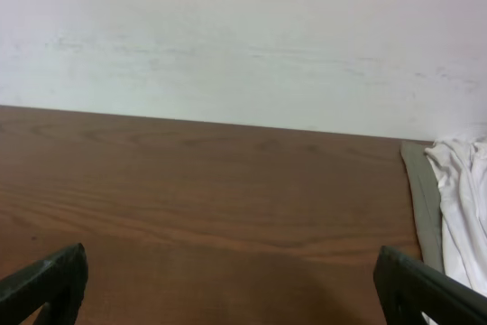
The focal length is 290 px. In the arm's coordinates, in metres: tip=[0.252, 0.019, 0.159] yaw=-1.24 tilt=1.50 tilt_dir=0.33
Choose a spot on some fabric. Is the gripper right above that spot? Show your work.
Fabric: pixel (426, 197)
Where the gripper would land: below the image
Offset right in the image ≈ 0.274 m
Offset up in the image ≈ 0.271 m
Image right, in the arm's axes = (cos(yaw), sin(yaw)) = (cos(-1.24), sin(-1.24)) = (0.325, -0.946)
Image up, in the arm's axes = (-sin(yaw), cos(yaw)) = (0.946, 0.325)
Move = offset right × image right + offset up × image up = 0.274 × (0.325, -0.946) + 0.271 × (0.946, 0.325) = (0.345, -0.171) m
Target = tip + move = (0.252, 0.019) + (0.345, -0.171) = (0.597, -0.152) m
Distance to move = √(0.345² + (-0.171)²) = 0.385 m
Lined up (within 0.02 m)? 0.385 ≥ 0.02, so no
